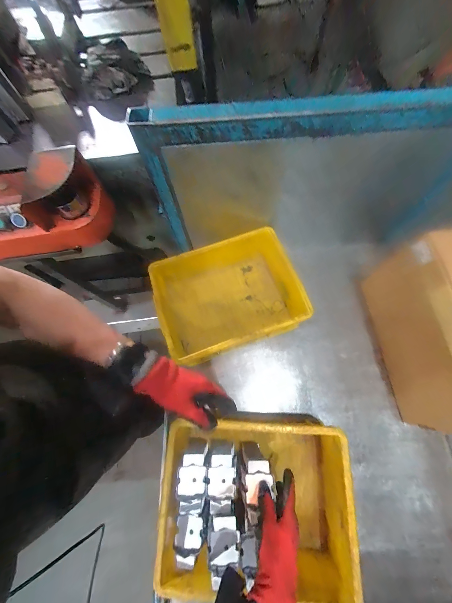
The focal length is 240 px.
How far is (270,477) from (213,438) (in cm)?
17.1

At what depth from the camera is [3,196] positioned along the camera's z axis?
49.4cm

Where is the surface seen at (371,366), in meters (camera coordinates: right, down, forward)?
(0.372, 0.166, 0.607)

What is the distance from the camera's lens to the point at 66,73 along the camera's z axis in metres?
0.527

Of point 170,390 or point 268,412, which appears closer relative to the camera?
point 170,390

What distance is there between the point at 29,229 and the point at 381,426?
0.920 metres

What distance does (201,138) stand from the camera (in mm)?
391

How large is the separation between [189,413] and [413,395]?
1.663 ft

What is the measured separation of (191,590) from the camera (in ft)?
1.312

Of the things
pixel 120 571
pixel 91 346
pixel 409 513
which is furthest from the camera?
pixel 120 571

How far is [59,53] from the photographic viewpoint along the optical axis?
511 millimetres

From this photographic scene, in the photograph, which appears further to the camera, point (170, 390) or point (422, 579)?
point (422, 579)

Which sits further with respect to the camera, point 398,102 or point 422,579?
point 422,579

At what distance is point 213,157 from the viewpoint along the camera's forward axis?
1.421 feet

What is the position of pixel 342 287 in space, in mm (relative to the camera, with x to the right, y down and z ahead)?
(327, -41, 661)

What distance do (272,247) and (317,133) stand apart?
0.275m

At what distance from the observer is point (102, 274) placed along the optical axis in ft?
4.033

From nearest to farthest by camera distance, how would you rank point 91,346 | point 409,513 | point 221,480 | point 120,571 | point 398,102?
point 91,346 < point 398,102 < point 221,480 < point 409,513 < point 120,571

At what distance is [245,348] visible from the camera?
2.088 feet

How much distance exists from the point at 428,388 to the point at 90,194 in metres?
0.831

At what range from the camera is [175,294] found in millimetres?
645

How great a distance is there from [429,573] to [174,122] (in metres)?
0.959

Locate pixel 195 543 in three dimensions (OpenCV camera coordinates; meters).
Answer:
(-0.056, 0.447, 0.449)
